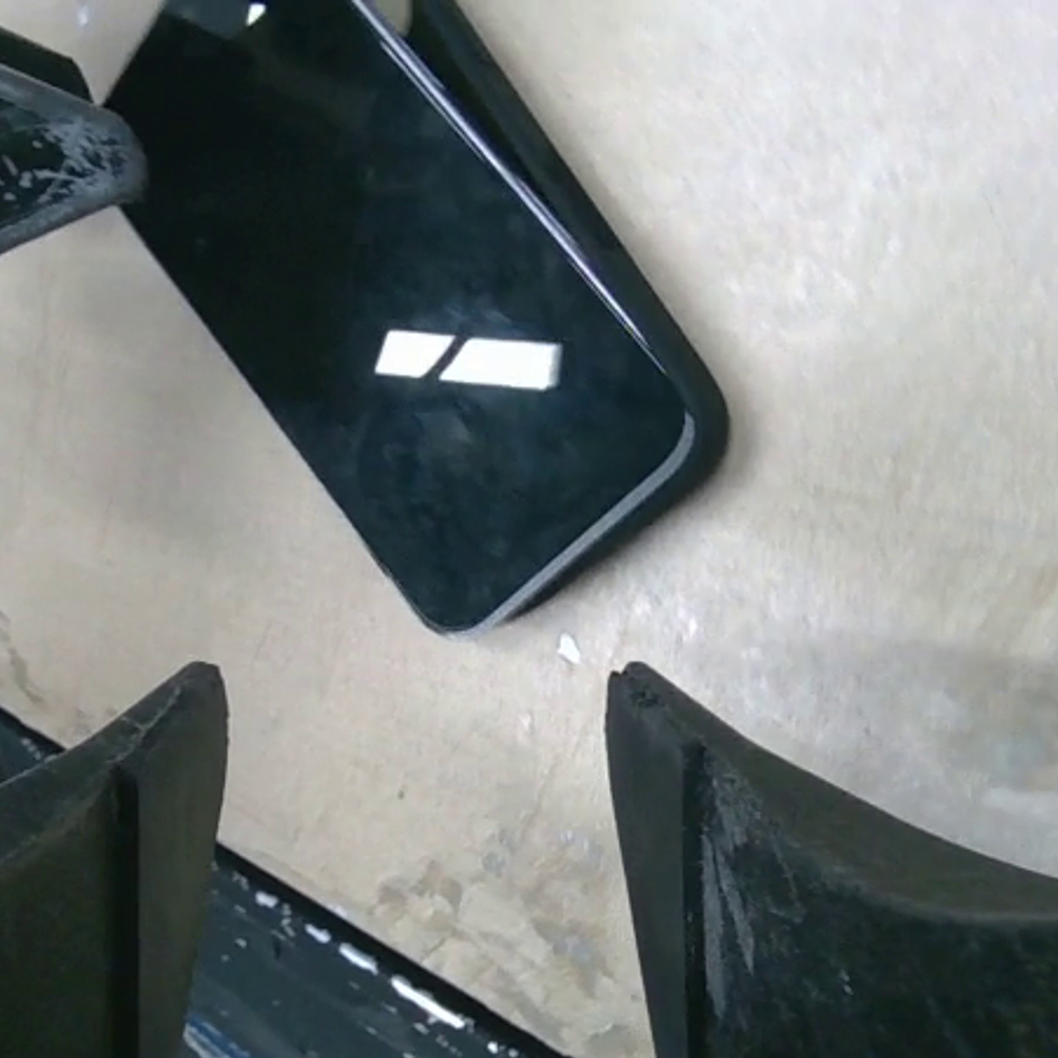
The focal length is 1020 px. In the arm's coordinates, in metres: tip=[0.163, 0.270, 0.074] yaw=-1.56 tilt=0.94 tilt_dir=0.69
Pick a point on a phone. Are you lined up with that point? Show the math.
Phone: at (369, 224)
Spot straight below the gripper: (638, 602)
Gap right in the image ≈ -0.054 m
Gap up in the image ≈ 0.073 m
Image right, in the arm's axes = (cos(yaw), sin(yaw)) = (cos(-1.56), sin(-1.56)) = (0.011, -1.000)
Image up, in the arm's axes = (-sin(yaw), cos(yaw)) = (1.000, 0.011)
Move = gap right × image right + gap up × image up = -0.054 × (0.011, -1.000) + 0.073 × (1.000, 0.011) = (0.072, 0.055) m
New position = tip + move = (0.163, 0.270) + (0.072, 0.055) = (0.235, 0.325) m
Distance to move = √(0.072² + 0.055²) = 0.091 m
Lined up (within 0.02 m)? 0.091 ≥ 0.02, so no
